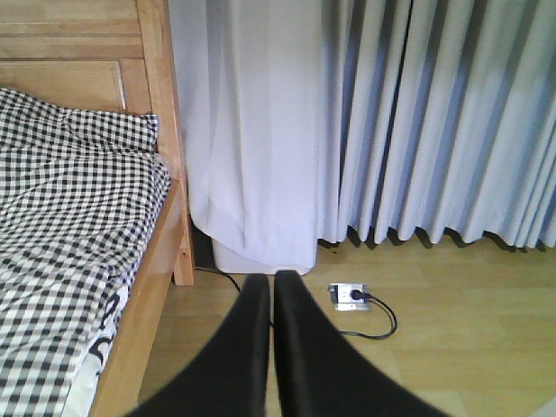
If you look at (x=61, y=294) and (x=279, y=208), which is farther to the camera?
(x=279, y=208)

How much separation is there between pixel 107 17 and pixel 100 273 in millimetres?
648

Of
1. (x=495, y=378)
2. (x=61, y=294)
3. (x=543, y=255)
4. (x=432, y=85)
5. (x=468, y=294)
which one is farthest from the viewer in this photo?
(x=543, y=255)

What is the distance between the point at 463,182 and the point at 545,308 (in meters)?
0.462

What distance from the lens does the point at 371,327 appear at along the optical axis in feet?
4.412

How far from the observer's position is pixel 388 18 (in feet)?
4.178

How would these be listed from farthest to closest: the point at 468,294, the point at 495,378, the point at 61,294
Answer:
the point at 468,294, the point at 495,378, the point at 61,294

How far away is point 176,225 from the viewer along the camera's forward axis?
1231mm

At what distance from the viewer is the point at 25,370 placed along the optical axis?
0.539 meters

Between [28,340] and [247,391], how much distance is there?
0.626 metres

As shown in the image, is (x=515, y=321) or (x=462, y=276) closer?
(x=515, y=321)

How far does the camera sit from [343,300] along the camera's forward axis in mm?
1423

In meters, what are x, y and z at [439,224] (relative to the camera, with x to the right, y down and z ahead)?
(0.571, 0.057, 1.603)

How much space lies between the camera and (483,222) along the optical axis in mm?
1607

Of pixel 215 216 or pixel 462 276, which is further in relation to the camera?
pixel 462 276

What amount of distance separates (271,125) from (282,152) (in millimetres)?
83

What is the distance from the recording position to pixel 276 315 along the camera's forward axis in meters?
0.076

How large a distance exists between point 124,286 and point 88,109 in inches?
23.16

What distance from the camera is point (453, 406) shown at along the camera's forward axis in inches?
44.71

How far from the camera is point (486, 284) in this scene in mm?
1519

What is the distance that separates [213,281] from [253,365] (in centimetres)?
147.6

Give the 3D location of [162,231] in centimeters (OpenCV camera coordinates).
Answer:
(-26.9, 5.3, 104.5)

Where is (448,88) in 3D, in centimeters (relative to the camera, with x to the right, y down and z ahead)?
(51.7, -36.4, 136.1)
